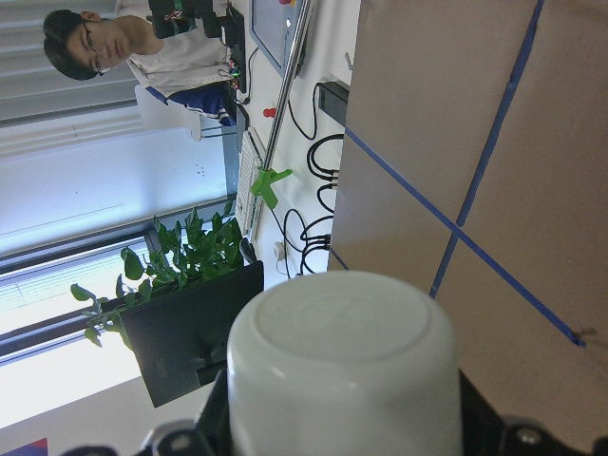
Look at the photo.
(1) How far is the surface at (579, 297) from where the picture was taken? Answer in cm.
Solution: ~37.6 cm.
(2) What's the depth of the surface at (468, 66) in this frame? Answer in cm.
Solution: ~41.3 cm.
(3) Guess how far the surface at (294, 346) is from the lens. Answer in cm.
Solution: ~10.3 cm.
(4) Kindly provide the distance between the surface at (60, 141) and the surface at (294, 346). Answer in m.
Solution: ~3.661 m.
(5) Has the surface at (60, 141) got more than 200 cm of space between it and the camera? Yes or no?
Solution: Yes.
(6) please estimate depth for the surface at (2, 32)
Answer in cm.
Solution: ~274.2 cm.
